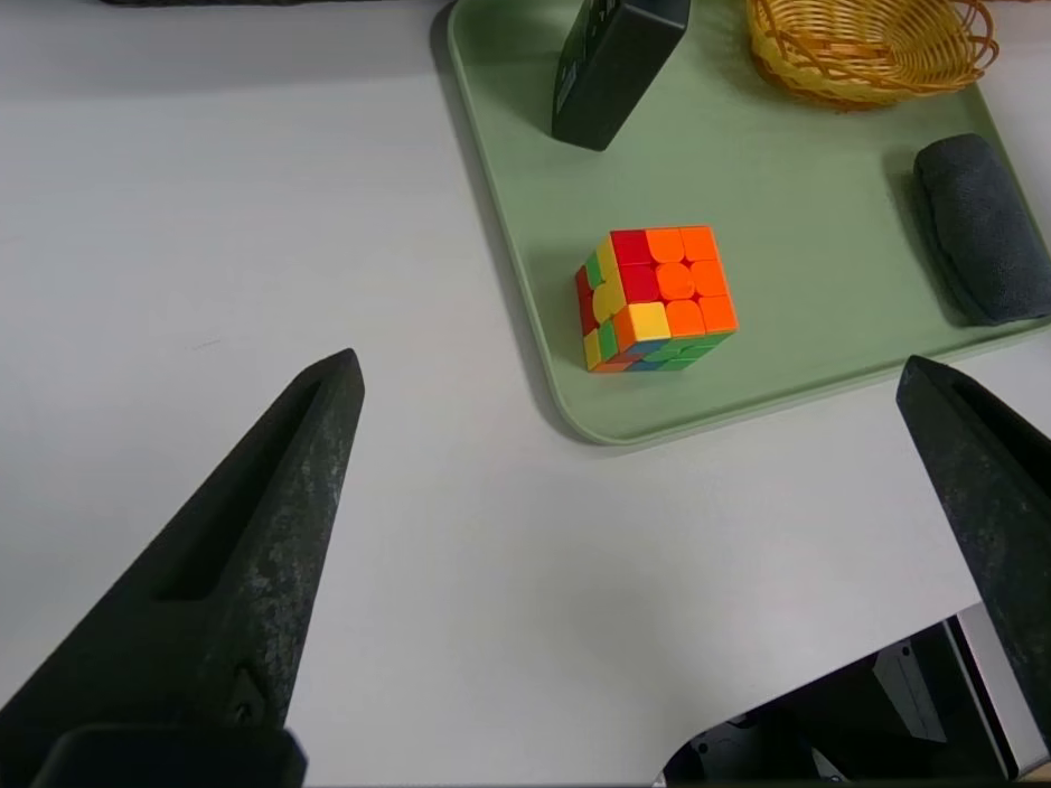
The segment joining the grey cloth at (994, 259) and the tray at (730, 158) has a length of 0.171 meters.
Judging from the image, the grey cloth at (994, 259) is about 0.123 meters long.
The tray at (730, 158) is at a depth of 0.439 meters.
